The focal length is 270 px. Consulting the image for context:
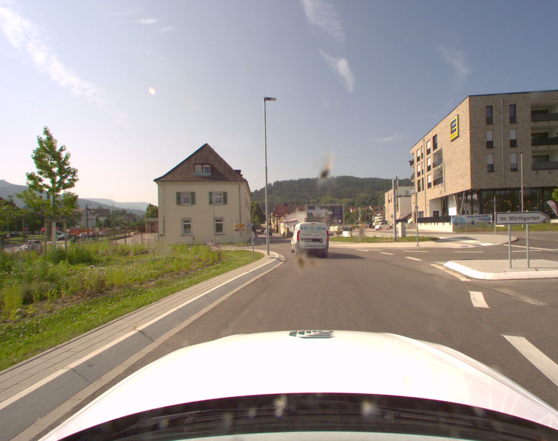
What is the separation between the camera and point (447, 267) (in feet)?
32.2

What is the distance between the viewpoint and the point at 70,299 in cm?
646

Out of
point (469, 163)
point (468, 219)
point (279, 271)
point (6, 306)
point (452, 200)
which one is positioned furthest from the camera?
point (452, 200)

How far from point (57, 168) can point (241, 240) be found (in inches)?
1025

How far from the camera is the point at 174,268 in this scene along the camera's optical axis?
9.32 meters

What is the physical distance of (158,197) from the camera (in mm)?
38145

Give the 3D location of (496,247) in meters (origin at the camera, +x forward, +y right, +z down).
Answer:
(16.15, 14.05, 1.69)

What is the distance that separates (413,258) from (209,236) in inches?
1184

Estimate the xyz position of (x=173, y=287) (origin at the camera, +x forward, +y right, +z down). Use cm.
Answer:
(666, -243, 156)

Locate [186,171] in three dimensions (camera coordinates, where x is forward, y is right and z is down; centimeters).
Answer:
(3919, -1246, -654)

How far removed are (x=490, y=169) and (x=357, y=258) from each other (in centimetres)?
3159

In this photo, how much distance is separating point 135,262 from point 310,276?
8853 mm

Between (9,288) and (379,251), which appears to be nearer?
(9,288)

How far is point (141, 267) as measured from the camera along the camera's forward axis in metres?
10.4

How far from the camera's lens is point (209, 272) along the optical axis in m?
9.86

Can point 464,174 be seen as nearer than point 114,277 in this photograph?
No

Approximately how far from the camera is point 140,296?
6662 millimetres

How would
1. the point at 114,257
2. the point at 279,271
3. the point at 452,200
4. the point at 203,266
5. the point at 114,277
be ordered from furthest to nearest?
the point at 452,200
the point at 114,257
the point at 203,266
the point at 279,271
the point at 114,277

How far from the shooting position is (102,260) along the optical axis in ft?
47.0

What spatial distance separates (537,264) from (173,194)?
37864mm

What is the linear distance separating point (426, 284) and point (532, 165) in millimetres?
38828

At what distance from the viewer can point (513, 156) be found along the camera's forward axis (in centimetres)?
3246

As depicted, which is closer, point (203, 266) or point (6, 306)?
point (6, 306)
